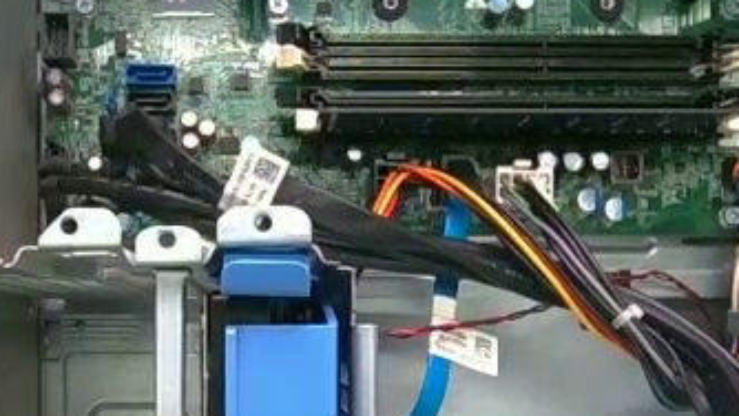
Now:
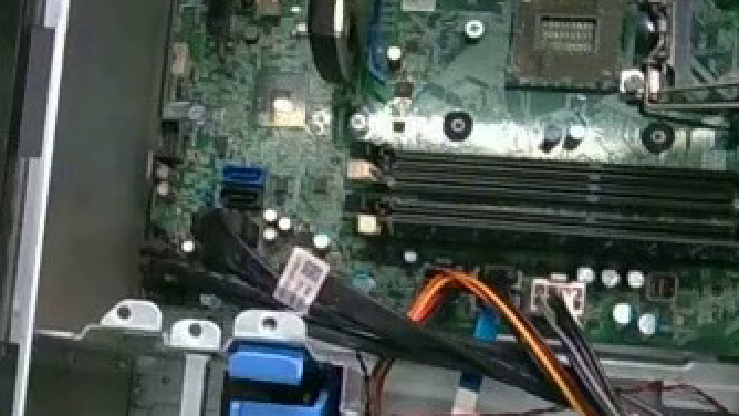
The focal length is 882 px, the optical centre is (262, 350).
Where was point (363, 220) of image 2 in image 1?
[301, 114]
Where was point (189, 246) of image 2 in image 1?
[96, 163]
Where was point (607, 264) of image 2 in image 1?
[566, 147]
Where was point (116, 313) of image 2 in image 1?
[58, 227]
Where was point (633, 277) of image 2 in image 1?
[597, 158]
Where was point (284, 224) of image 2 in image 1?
[205, 128]
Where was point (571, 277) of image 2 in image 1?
[535, 163]
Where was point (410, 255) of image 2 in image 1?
[354, 153]
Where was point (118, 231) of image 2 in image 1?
[11, 149]
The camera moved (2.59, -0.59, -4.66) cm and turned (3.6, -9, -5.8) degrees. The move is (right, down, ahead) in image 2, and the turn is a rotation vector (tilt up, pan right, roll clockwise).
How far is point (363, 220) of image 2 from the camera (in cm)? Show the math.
Same point in image 1: (301, 114)
Lens distortion: small
Corrected for the turn = (301, 114) rotated by (-3.6, 9, 5.8) degrees = (461, 180)
Disparity in x = 461 - 363 = 98 px
Pixels from centre = 461 - 262 = 199 px
Depth = (focal length * move right - pixels from centre * move ahead) / disparity = (882 * 2.59 - 199 * (-4.66)) / 98 = (2284.38 - (-927.34)) / 98 = 3211.72 / 98 = 32.8 cm
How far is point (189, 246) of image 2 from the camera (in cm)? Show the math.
Same point in image 1: (96, 163)
Lens distortion: small
Corrected for the turn = (96, 163) rotated by (-3.6, 9, 5.8) degrees = (254, 214)
Disparity in x = 254 - 189 = 65 px
Pixels from centre = 254 - 262 = -8 px
Depth = (focal length * move right - pixels from centre * move ahead) / disparity = (882 * 2.59 - (-8) * (-4.66)) / 65 = (2284.38 - 37.28) / 65 = 2247.1 / 65 = 34.6 cm
